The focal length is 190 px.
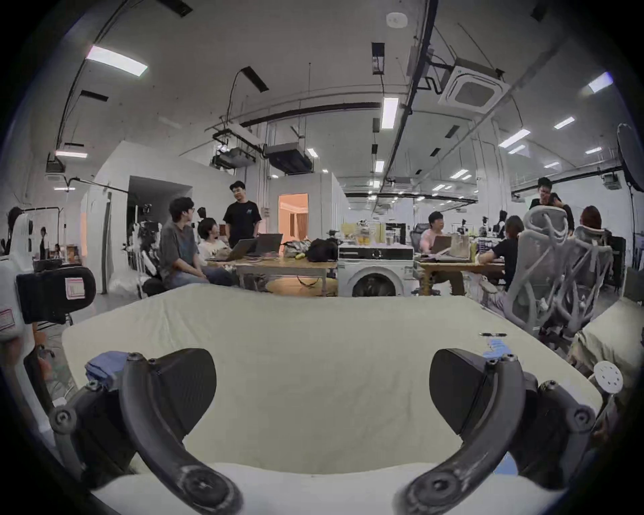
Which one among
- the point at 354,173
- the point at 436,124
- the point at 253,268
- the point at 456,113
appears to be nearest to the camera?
the point at 253,268

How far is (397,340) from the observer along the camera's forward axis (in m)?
0.60

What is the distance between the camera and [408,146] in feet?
23.17

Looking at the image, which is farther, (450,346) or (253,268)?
(253,268)

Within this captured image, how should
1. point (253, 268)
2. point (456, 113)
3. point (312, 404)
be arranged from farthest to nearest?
point (456, 113) > point (253, 268) > point (312, 404)

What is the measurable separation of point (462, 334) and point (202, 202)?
5.90 m

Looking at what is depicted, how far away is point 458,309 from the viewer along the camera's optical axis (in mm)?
808

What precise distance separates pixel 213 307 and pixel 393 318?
898 millimetres

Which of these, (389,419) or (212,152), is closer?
(389,419)

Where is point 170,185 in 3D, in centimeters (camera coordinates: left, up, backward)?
(388.1, 186.3, -365.5)

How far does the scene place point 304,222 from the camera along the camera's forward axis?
6.56 meters

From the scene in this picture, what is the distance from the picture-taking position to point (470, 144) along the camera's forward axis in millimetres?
4600

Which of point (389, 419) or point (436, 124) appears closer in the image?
point (389, 419)

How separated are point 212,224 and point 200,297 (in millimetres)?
1357

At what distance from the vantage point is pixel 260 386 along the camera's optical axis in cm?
38.8

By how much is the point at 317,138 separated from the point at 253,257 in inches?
287.64

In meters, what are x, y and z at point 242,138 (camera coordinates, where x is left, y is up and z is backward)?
(2.094, 3.130, -4.097)

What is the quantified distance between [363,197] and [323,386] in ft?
27.71

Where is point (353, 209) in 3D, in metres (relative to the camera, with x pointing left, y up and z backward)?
(-1.376, 2.131, -8.144)

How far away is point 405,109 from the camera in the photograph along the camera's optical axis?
2.96 metres

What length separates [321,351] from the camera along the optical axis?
562 mm

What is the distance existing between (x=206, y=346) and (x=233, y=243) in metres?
2.20

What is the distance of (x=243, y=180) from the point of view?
592.9 centimetres
